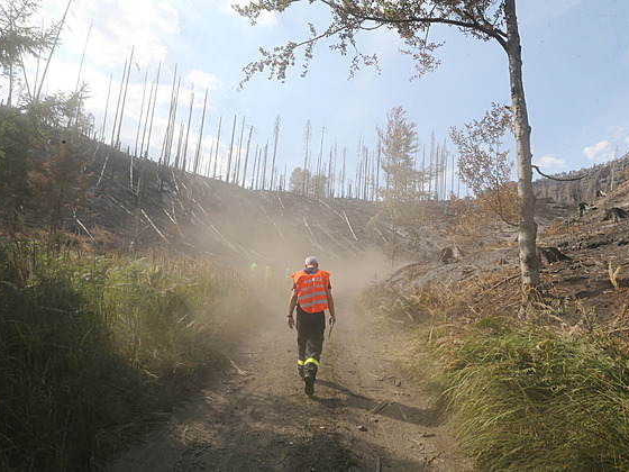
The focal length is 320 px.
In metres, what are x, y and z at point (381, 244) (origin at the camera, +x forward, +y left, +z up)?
(39.45, -8.18, -1.05)

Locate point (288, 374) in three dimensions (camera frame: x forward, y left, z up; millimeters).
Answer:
(5336, 450, -2334)

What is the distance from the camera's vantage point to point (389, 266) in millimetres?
31053

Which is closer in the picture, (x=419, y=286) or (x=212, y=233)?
(x=419, y=286)

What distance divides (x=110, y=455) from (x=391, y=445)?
8.87 ft

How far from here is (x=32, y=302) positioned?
3.16 m

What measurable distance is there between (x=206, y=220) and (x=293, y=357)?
3033 centimetres

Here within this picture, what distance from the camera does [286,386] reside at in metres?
4.84

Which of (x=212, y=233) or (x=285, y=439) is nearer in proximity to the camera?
(x=285, y=439)

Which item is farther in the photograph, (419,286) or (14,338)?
(419,286)

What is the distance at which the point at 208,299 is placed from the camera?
7.66 metres

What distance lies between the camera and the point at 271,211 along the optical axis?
4443 cm

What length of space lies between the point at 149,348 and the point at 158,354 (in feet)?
0.58

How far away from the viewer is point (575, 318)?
16.2 feet

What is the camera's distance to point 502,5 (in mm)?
6057

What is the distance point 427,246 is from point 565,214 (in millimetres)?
18824

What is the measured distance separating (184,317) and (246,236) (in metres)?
29.1

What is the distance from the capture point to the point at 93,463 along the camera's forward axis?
8.29 ft

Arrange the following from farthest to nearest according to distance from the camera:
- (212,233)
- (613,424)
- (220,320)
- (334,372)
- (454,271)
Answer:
1. (212,233)
2. (454,271)
3. (220,320)
4. (334,372)
5. (613,424)

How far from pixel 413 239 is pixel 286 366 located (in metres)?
17.7

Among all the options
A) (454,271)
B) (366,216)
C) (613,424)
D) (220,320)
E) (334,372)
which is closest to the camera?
(613,424)

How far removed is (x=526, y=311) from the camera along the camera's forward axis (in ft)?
17.8

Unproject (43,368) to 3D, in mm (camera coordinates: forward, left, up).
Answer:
(2821, 2469, -1201)
